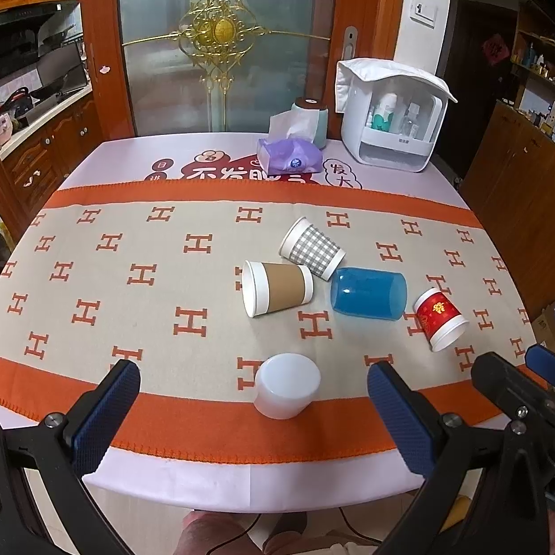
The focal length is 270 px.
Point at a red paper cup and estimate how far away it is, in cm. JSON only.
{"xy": [440, 319], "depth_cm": 32.1}
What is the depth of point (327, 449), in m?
0.271
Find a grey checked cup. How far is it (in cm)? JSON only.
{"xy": [312, 248], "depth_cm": 38.6}
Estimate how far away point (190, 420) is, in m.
0.289
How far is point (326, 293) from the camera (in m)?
0.405
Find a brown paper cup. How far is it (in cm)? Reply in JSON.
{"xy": [276, 287], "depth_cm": 34.2}
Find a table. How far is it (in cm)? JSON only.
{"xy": [218, 477], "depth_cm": 25.0}
